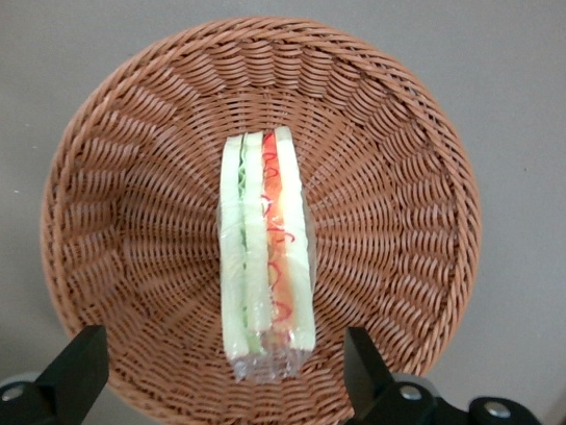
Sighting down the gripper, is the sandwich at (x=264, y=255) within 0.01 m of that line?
No
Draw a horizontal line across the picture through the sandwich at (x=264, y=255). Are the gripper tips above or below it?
Below
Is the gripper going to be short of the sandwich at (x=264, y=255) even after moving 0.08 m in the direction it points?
No
